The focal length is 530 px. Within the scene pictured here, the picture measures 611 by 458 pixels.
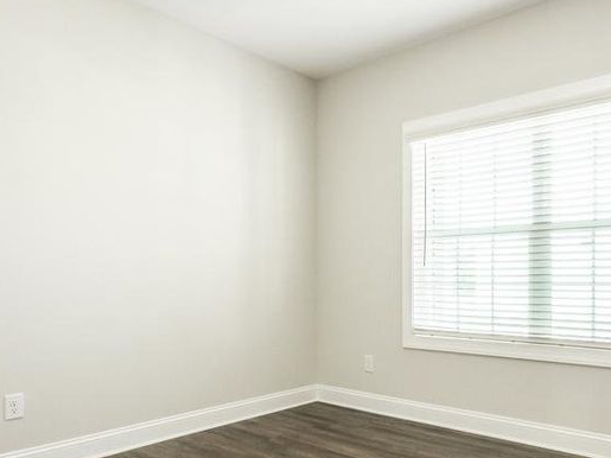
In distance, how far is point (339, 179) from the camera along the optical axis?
4.57 m

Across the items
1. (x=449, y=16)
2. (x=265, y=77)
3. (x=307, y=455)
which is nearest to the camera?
(x=307, y=455)

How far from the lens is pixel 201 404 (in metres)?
3.68

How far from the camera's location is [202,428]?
11.9ft

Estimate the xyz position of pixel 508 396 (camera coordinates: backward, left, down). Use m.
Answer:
(-3.39, -1.33, 1.10)

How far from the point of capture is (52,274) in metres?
3.02

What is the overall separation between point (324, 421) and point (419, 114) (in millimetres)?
2394

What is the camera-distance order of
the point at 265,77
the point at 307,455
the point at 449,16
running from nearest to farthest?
1. the point at 307,455
2. the point at 449,16
3. the point at 265,77

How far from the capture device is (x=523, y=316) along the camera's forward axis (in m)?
3.42

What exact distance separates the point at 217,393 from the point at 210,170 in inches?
63.5

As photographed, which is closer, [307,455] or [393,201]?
[307,455]

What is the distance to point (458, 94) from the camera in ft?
12.6

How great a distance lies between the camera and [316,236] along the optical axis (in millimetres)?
4693

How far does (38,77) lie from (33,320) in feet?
4.40

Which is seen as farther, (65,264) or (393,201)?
(393,201)

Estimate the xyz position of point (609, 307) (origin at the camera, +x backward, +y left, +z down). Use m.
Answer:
(-3.07, -1.79, 0.47)

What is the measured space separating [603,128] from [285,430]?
2797mm

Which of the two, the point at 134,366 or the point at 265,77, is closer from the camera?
the point at 134,366

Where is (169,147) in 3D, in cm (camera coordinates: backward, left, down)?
(-367, 91, -54)

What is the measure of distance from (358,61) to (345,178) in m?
0.94

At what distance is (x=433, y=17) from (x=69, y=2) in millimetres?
2275

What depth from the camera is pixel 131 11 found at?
353 centimetres

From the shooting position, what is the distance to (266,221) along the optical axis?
14.1ft
